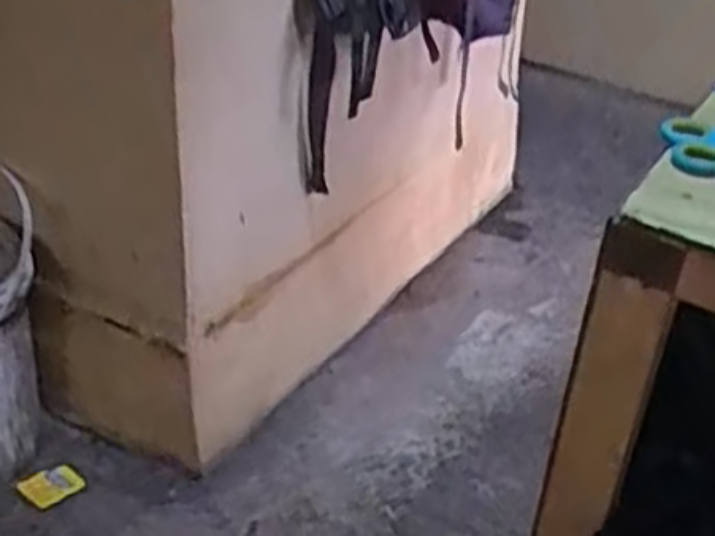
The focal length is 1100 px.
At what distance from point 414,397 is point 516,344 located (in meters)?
0.332

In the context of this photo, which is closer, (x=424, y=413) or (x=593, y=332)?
(x=593, y=332)

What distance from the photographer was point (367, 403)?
6.098 ft

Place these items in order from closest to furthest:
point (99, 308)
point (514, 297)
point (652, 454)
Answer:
point (652, 454), point (99, 308), point (514, 297)

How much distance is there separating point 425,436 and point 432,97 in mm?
591

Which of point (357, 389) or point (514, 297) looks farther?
point (514, 297)

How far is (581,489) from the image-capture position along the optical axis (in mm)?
709

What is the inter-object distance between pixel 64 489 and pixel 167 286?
1.166ft

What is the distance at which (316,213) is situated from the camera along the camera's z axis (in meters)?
1.867

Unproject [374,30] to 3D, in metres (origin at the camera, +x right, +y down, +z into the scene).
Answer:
(0.028, -0.364, 1.709)

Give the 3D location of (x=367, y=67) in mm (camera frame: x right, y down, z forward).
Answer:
(16, -314, 1744)

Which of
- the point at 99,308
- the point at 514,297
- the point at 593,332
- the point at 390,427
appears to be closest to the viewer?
the point at 593,332

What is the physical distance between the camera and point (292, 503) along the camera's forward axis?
171.1 centimetres

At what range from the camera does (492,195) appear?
8.203ft

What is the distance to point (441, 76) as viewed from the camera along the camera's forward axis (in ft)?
6.286

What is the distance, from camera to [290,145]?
1.895 metres

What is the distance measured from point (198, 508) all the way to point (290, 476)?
0.492ft

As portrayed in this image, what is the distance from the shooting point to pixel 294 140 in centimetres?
190.1

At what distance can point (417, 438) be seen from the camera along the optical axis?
1.829 metres

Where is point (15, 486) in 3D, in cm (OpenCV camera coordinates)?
(-49.3, 31.6, 163.1)

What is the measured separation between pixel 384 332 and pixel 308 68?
1.674ft

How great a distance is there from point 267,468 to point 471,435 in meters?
0.351

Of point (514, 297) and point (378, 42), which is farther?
point (514, 297)
